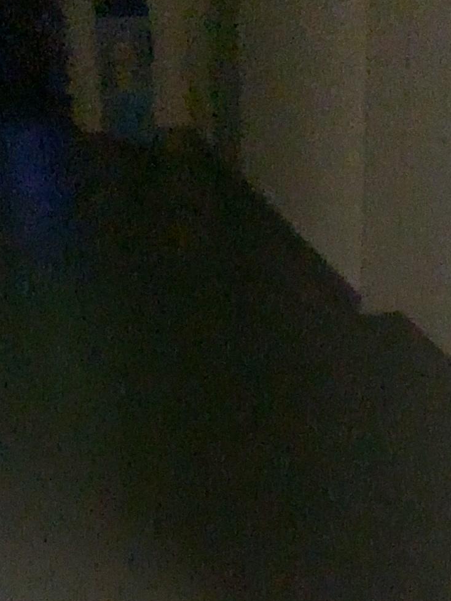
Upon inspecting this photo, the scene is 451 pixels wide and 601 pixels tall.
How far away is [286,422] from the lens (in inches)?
128

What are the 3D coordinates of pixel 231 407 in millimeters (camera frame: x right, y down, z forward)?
(21, 369, 3365)

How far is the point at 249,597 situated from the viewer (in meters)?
2.34

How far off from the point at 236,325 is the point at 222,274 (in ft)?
2.11

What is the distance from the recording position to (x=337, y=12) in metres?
4.17

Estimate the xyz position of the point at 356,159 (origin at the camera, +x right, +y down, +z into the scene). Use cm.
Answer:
(55, -59, 423)

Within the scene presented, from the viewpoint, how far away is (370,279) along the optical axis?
4.26m

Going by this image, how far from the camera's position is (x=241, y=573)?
244cm

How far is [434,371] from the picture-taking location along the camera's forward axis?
3519 mm

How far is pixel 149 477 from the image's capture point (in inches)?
115

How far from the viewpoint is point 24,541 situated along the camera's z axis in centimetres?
261

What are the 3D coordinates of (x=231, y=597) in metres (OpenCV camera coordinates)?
(0.01, 0.72, 2.35)

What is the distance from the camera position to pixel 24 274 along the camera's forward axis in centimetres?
475
